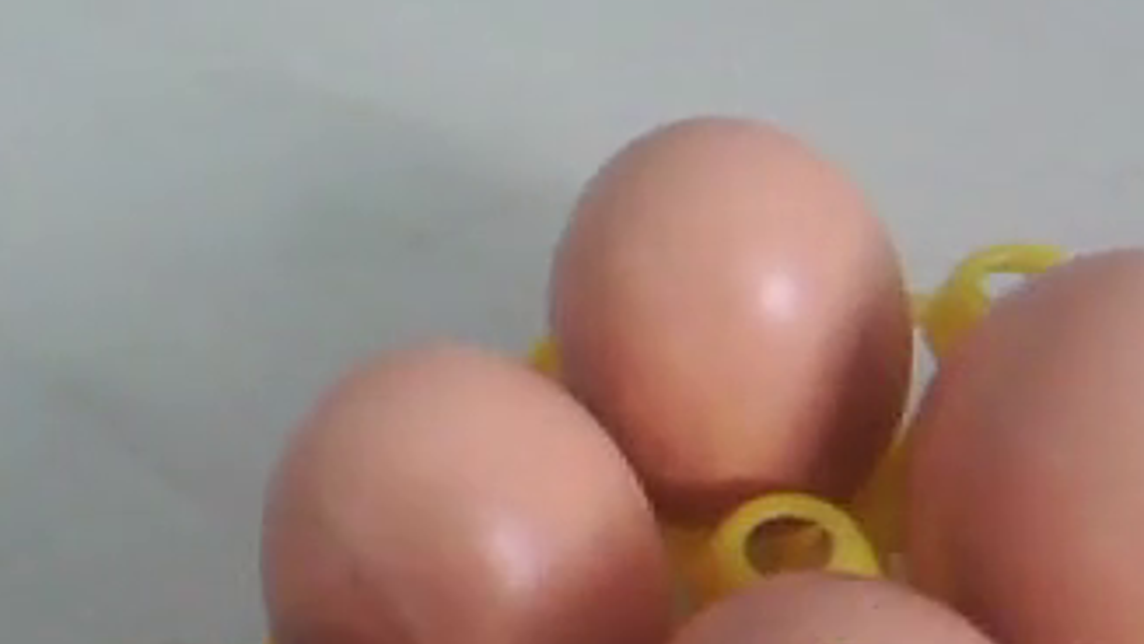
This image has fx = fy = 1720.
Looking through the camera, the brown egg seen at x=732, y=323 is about 184 mm away.
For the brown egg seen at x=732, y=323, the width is 38 mm.
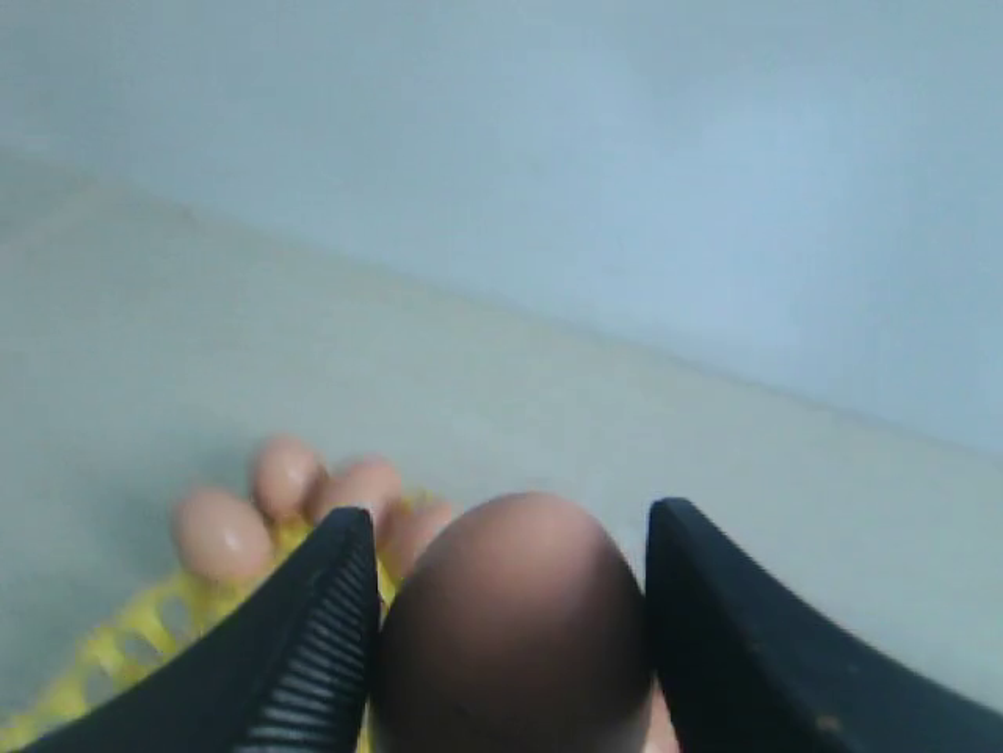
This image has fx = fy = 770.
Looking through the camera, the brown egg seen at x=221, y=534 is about 407 mm away.
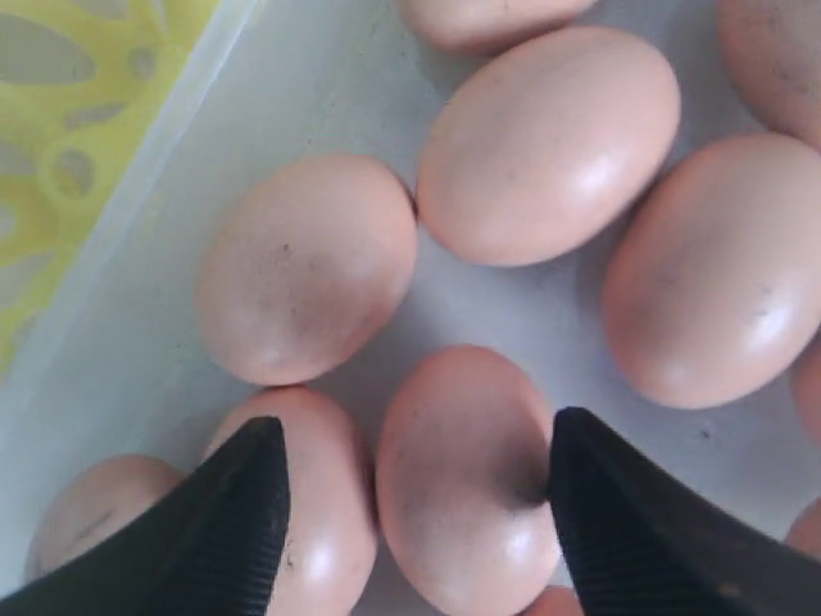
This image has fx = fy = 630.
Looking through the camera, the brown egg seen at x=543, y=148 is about 118 mm away.
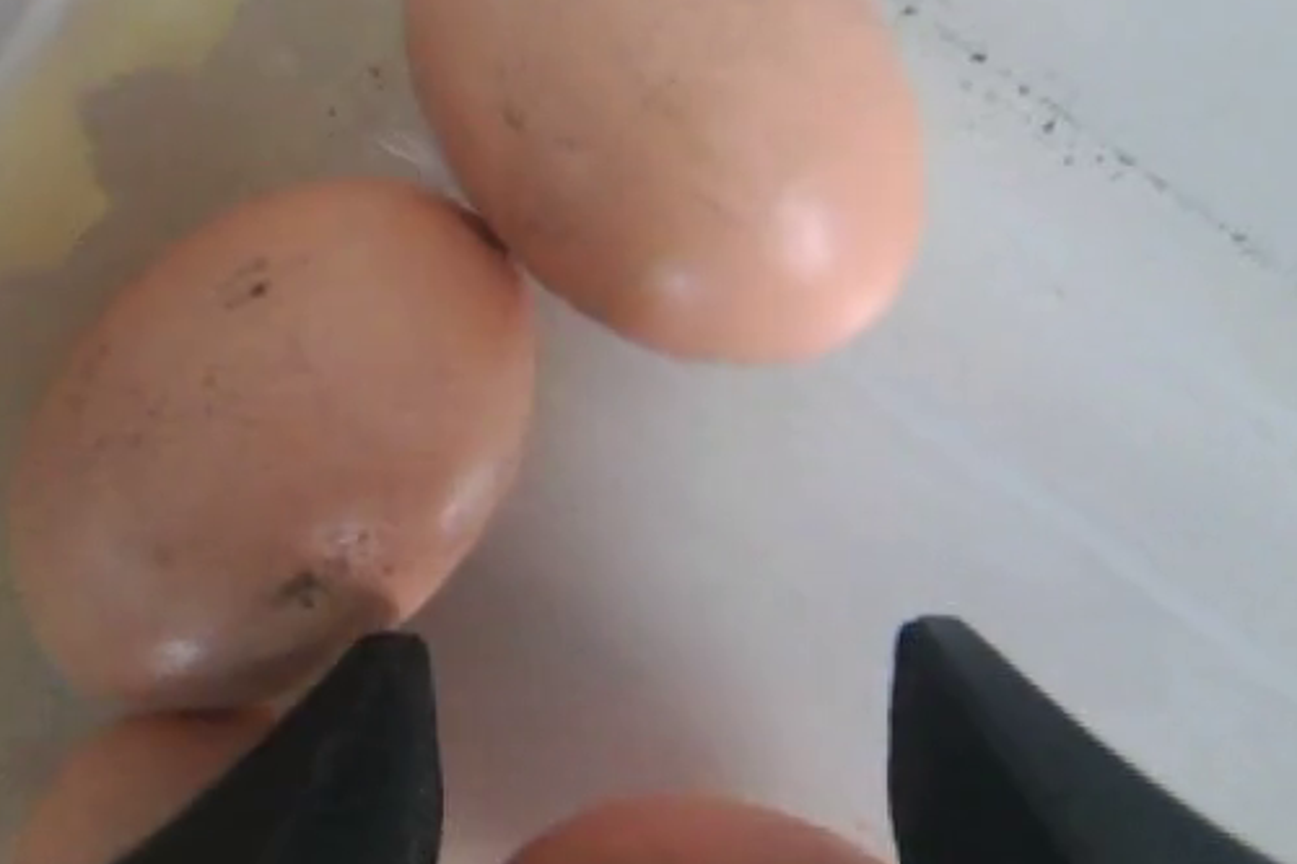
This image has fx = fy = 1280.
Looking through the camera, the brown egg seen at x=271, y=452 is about 114 mm away.
